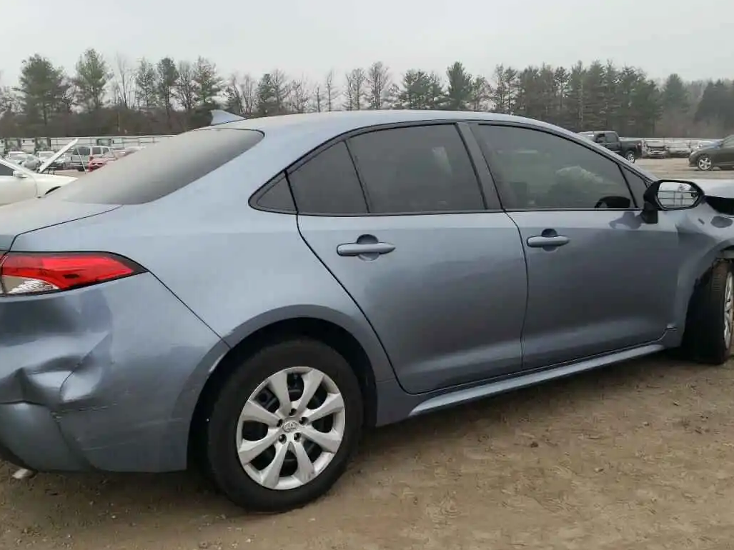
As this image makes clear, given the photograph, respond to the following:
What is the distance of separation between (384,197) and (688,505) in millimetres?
1765

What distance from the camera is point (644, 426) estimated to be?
3578 millimetres

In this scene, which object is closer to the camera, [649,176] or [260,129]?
[260,129]

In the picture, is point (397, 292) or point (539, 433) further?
point (539, 433)

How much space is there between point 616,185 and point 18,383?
3.15 metres

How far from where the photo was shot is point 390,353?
2959 mm

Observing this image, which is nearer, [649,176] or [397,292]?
[397,292]

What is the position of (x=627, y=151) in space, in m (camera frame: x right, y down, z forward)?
(14.85, -7.01, 40.28)

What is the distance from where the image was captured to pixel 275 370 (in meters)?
2.63

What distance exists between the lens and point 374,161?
3113 mm

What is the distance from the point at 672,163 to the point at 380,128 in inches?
1527

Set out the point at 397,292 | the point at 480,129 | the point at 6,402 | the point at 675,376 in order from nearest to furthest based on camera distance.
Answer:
the point at 6,402, the point at 397,292, the point at 480,129, the point at 675,376

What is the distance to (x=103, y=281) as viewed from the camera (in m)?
2.35

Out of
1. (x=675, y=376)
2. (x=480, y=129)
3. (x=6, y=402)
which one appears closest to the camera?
(x=6, y=402)

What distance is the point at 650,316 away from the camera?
3.99 meters

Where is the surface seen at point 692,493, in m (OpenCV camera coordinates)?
(1.34, 0.90, 2.89)

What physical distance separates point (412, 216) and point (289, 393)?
951 mm

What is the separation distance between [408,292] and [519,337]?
743 millimetres

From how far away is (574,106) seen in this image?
72.7m

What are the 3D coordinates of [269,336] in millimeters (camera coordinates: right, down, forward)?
(-373, 236, 2663)

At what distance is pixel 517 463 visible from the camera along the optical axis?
3.20 meters

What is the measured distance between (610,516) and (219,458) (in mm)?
1523

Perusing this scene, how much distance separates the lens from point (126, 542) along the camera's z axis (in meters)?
2.61
